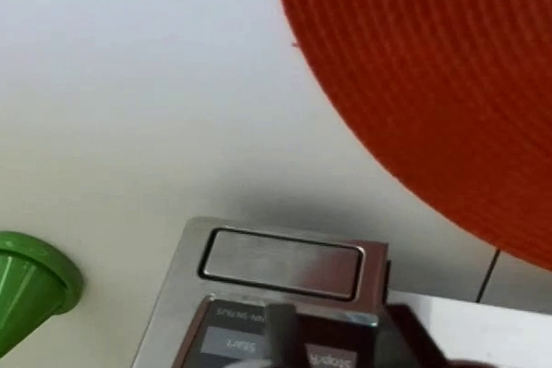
Can u tell how long the wide silver button near [280, 263] is
(in inches)
Looks like 2.5 inches.

Estimate depth: the Start key near [231, 343]. (in inches)
It's about 10.2 inches away.

Tell me the distance between the camera and the wide silver button near [280, 263]. (in inches)
11.0 inches.

